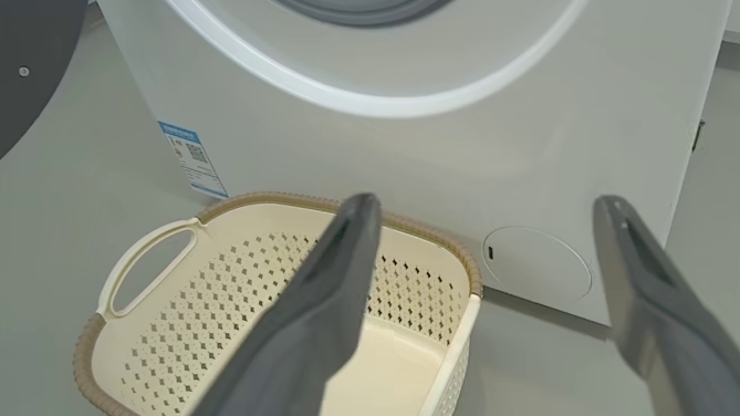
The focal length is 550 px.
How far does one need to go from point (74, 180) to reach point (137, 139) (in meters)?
0.10

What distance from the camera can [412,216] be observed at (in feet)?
1.76

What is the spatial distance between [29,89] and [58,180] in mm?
442

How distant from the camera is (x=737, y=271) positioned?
0.55m

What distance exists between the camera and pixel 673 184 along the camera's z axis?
0.36 m

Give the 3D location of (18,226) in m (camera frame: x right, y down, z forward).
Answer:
(-0.452, 0.021, 0.783)

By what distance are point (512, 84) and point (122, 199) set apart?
0.61 metres

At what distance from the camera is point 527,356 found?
0.52 metres

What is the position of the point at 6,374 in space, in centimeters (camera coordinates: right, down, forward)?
(-36.0, 16.5, 61.2)

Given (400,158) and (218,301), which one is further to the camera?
(218,301)

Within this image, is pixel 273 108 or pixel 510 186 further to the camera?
pixel 273 108

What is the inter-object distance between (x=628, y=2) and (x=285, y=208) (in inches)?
14.05

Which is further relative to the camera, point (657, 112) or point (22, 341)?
point (22, 341)

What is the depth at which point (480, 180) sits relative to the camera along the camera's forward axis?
0.46 m

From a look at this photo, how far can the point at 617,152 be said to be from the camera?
14.30 inches

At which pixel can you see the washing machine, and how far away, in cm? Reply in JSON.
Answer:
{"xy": [531, 94], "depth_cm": 36.8}

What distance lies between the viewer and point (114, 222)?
2.506ft

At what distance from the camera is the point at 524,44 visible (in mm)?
358
